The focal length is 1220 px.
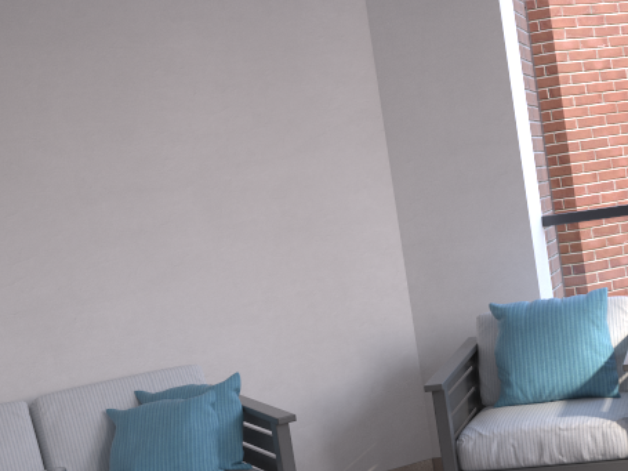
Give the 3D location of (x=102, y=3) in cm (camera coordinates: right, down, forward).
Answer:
(-82, -90, 493)

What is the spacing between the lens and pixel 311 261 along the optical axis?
5261mm

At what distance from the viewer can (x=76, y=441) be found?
4.52m

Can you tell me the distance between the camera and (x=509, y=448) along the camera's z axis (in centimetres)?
439

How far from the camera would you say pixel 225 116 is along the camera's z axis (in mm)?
5125

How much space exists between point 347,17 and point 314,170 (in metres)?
0.69

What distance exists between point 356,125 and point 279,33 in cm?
51

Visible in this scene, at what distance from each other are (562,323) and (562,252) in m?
0.93

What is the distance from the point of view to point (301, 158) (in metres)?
5.26

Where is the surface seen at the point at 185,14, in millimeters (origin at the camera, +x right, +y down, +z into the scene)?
(-512, -890, 5069)

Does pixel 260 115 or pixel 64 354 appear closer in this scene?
pixel 64 354

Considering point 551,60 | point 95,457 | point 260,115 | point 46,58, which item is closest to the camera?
point 95,457

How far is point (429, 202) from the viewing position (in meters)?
5.40

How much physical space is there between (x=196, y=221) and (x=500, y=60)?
1465mm

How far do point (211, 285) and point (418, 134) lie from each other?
3.73 ft

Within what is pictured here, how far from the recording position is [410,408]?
544 cm

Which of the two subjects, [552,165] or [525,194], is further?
[552,165]

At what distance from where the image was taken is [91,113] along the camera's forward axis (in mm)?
4888

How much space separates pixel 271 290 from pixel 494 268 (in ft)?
3.23

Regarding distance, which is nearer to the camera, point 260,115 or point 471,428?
point 471,428

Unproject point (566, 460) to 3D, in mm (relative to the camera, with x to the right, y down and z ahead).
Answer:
(911, 813, 4331)

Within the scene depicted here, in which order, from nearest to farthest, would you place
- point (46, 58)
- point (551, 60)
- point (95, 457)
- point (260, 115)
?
point (95, 457) → point (46, 58) → point (260, 115) → point (551, 60)

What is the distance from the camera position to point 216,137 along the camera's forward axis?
5102mm
